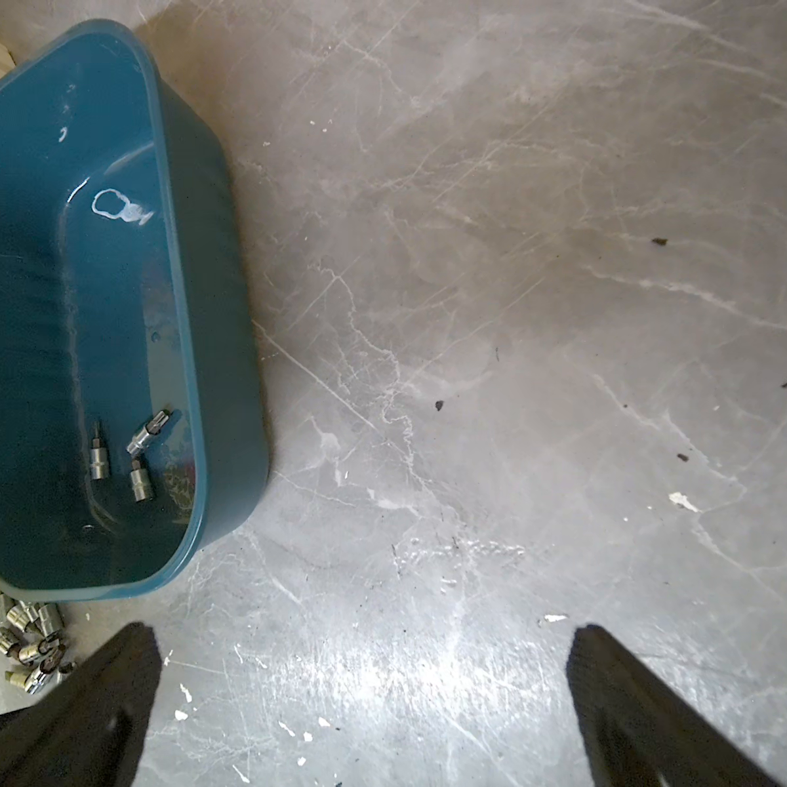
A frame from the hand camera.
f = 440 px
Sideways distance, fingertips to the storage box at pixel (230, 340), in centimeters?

Around 6.1 cm left.

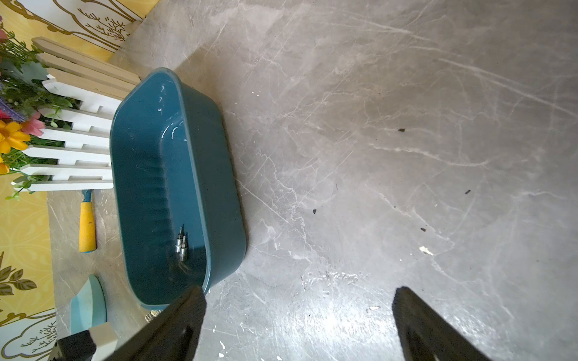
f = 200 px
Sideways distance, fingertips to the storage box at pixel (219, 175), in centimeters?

Around 8.7 cm left.

